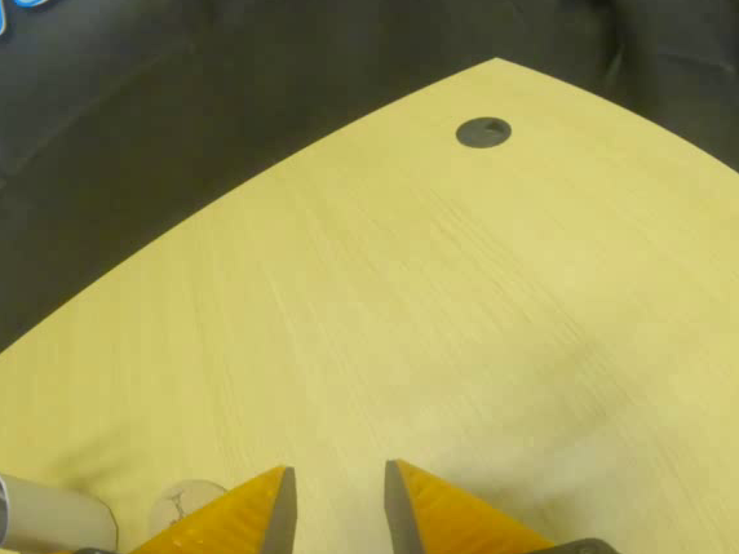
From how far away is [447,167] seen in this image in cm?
38.1

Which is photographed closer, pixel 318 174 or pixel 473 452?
pixel 473 452

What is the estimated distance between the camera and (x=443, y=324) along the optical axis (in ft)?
0.894

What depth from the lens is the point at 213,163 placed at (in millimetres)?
520

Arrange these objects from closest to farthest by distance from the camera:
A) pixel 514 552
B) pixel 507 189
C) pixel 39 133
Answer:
pixel 514 552 < pixel 507 189 < pixel 39 133

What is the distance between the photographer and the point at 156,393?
323 mm

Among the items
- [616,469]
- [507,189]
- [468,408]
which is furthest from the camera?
[507,189]

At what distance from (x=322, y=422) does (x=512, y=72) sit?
0.511 meters

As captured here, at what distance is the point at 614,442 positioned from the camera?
184mm

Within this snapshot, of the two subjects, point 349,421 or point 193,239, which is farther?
point 193,239

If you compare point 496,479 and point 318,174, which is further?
point 318,174

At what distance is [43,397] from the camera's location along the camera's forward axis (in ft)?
1.269

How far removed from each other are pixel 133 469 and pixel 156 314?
18.5cm

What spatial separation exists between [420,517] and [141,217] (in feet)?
1.864

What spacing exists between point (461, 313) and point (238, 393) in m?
0.173

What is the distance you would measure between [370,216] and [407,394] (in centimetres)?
18.8

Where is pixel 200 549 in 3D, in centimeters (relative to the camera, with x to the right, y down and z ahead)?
(-4.0, 7.7, 7.9)

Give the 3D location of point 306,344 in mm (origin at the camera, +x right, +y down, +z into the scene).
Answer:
(-45, 54, 301)

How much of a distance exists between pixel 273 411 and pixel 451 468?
130 mm

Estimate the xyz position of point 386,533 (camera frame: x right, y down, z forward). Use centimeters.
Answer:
(1.4, 15.7, 19.3)

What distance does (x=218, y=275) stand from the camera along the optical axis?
1.306ft

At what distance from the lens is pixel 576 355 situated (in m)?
0.226

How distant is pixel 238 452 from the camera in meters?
0.258
